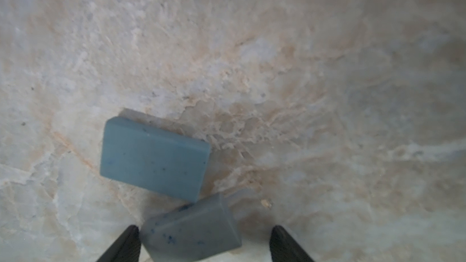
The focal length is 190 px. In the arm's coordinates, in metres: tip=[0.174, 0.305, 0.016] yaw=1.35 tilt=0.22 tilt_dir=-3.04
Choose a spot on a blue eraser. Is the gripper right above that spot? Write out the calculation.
Blue eraser: pixel (152, 158)
Where the gripper would land: (208, 236)
Gap right in the image ~ -0.024 m
Gap up in the image ~ 0.041 m
Image right, in the arm's axes = (cos(yaw), sin(yaw)) = (cos(1.35), sin(1.35)) = (0.219, 0.976)
Image up, in the arm's axes = (-sin(yaw), cos(yaw)) = (-0.976, 0.219)
Move = gap right * image right + gap up * image up = -0.024 * (0.219, 0.976) + 0.041 * (-0.976, 0.219) = (-0.045, -0.014) m
Target = tip + move = (0.174, 0.305) + (-0.045, -0.014) = (0.129, 0.291) m
Length of the move = sqrt((-0.045)**2 + (-0.014)**2) = 0.047 m
Lined up (within 0.02 m)? 0.047 >= 0.02, so no
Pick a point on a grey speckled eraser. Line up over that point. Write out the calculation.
Grey speckled eraser: pixel (191, 238)
Where the gripper would land: (208, 236)
Gap right in the image ~ -0.008 m
Gap up in the image ~ 0.002 m
Image right, in the arm's axes = (cos(yaw), sin(yaw)) = (cos(1.35), sin(1.35)) = (0.219, 0.976)
Image up, in the arm's axes = (-sin(yaw), cos(yaw)) = (-0.976, 0.219)
Move = gap right * image right + gap up * image up = -0.008 * (0.219, 0.976) + 0.002 * (-0.976, 0.219) = (-0.004, -0.007) m
Target = tip + move = (0.174, 0.305) + (-0.004, -0.007) = (0.170, 0.298) m
Length of the move = sqrt((-0.004)**2 + (-0.007)**2) = 0.008 m
Lined up before the move (within 0.02 m)? 0.008 < 0.02, so yes
